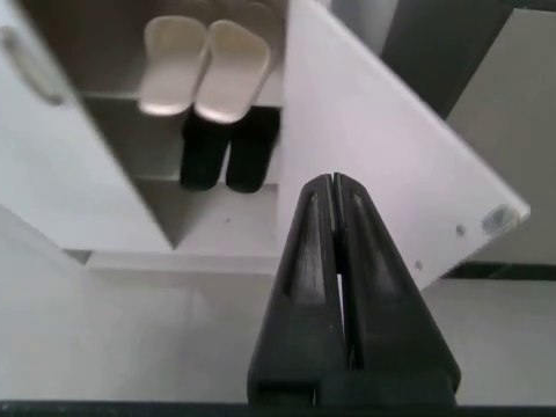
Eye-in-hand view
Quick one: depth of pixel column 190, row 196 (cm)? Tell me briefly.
About 104.4 centimeters from the camera.
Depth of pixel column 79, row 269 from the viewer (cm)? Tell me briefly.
Maybe 111.3 centimeters.
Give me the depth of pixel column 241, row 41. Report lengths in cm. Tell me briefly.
Around 55.5 centimeters.
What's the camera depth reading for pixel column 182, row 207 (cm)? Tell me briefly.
Roughly 103.3 centimeters from the viewpoint.
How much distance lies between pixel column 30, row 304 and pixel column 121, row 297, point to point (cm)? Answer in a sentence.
I get 23.6 centimeters.
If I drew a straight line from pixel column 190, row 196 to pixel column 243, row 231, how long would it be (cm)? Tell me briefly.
Estimated: 17.5 centimeters.
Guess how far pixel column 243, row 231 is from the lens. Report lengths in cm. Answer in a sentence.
I'd say 101.7 centimeters.
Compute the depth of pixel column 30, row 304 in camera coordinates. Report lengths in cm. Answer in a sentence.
I'd estimate 107.7 centimeters.
